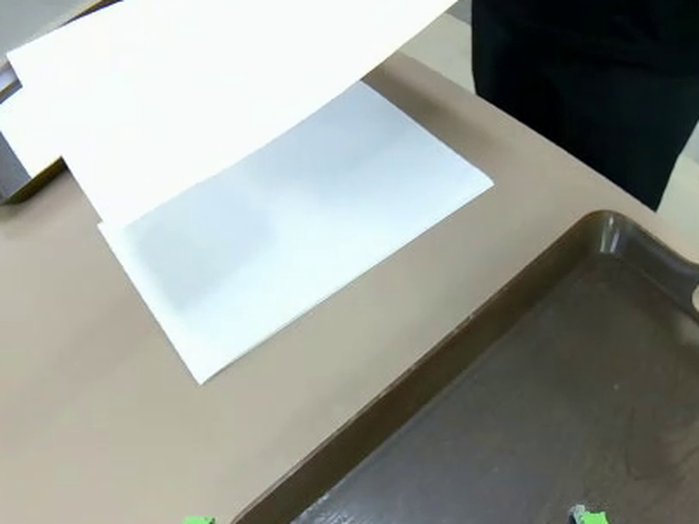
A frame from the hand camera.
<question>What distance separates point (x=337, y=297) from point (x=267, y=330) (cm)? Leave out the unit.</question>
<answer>5.9</answer>
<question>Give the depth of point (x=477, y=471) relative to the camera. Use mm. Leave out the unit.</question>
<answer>384</answer>
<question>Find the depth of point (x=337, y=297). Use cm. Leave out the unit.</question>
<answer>48.3</answer>
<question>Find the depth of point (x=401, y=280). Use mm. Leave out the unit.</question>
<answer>484</answer>
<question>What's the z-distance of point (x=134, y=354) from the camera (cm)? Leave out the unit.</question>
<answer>48.1</answer>
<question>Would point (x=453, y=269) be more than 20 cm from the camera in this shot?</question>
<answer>Yes</answer>
